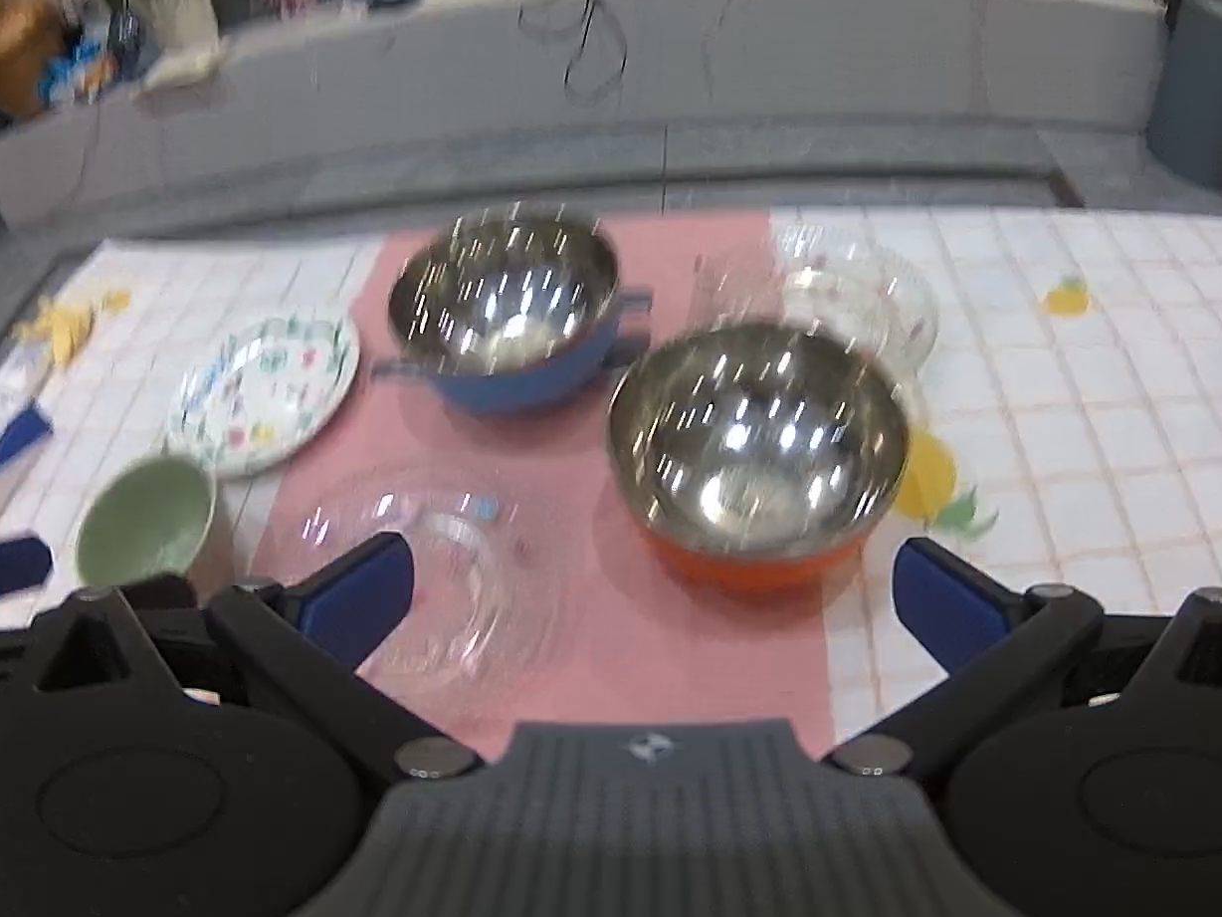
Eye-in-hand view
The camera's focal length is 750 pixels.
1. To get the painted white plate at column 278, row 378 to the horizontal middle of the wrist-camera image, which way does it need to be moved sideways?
right
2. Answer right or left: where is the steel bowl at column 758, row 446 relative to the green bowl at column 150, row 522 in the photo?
right
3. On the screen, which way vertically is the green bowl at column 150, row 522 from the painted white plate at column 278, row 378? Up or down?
down
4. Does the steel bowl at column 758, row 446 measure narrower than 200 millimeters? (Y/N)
Y
